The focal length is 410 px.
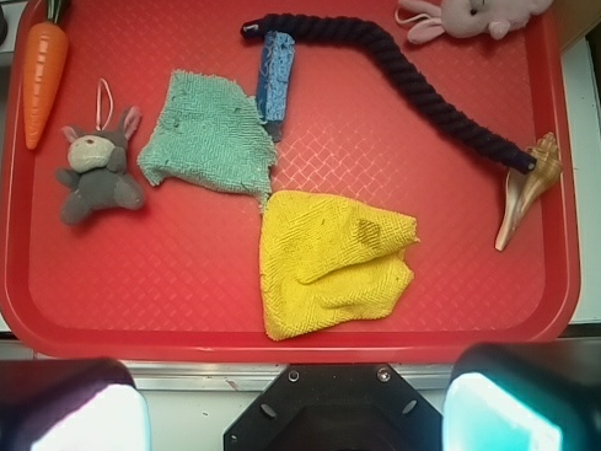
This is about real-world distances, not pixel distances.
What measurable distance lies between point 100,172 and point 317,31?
0.619 ft

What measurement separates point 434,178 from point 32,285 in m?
0.309

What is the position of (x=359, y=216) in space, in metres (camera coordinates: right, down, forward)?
(0.039, -0.006, 0.268)

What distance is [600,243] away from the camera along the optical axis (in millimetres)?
306

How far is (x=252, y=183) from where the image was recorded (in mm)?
285

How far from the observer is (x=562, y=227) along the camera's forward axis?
286 mm

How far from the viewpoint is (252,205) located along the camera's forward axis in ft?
0.972

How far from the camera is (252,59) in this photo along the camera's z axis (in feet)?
1.017

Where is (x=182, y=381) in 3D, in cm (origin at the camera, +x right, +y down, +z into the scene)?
(-8.5, 11.3, 28.5)

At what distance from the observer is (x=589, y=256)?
0.997 feet

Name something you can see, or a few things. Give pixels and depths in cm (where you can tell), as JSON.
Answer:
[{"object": "pale blue-green terry cloth", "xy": [209, 133], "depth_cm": 29.0}, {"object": "red plastic tray", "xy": [154, 304], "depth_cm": 28.6}, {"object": "dark braided rope", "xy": [412, 70]}, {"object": "toy carrot", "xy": [43, 58], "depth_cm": 28.6}, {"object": "grey plush donkey", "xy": [100, 170], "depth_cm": 27.8}, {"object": "blue sponge", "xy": [273, 70], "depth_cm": 28.8}]

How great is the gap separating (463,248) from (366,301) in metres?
0.084

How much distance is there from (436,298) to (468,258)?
0.037 metres

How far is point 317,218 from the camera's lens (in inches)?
10.83

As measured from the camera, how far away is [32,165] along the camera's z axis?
29.4 centimetres
